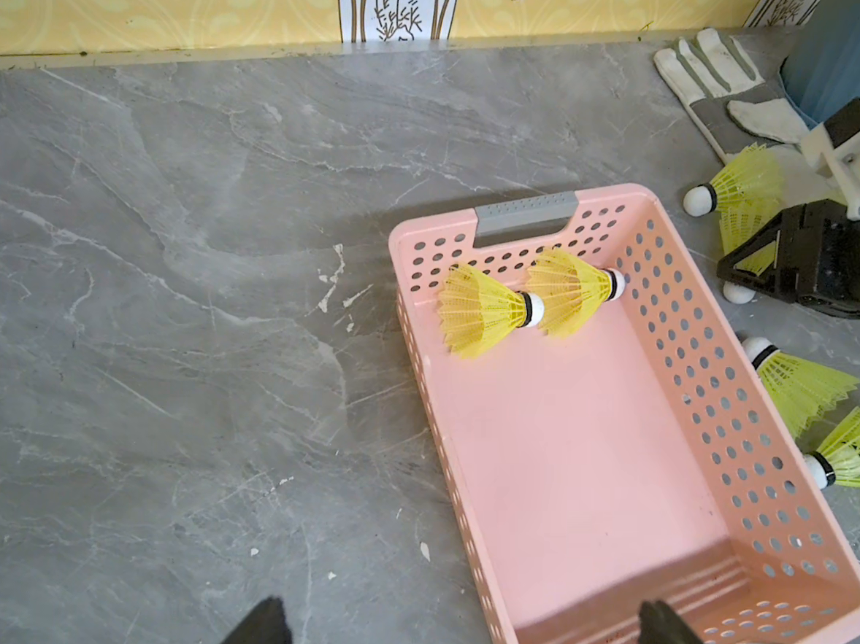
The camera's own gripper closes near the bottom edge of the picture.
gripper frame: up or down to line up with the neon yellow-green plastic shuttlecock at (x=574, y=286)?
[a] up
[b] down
b
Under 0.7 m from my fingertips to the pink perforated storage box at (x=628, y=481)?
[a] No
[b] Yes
b
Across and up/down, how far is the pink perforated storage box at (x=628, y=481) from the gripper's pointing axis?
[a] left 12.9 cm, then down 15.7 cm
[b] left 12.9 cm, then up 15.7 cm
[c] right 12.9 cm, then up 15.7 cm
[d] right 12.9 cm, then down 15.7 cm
d
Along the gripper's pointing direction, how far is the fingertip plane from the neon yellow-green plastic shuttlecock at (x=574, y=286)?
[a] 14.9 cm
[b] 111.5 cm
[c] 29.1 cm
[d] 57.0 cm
c
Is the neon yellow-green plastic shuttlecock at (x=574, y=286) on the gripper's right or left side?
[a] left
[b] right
b
